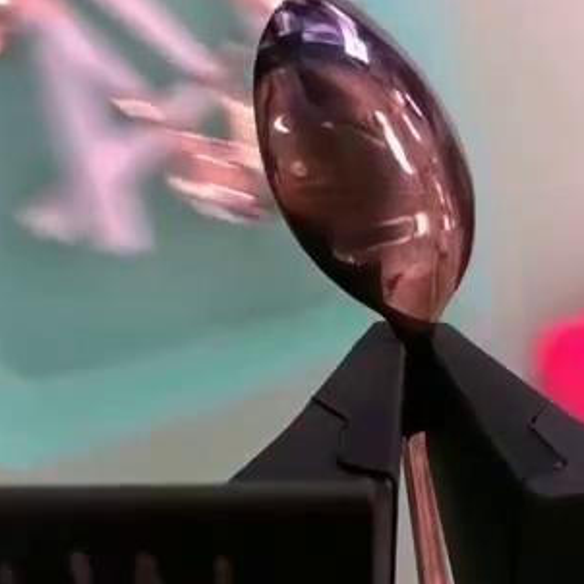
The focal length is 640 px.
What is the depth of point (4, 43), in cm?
22.9
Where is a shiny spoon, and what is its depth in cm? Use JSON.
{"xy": [360, 147], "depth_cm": 9.8}
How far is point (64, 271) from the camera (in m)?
0.239
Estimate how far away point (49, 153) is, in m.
0.237
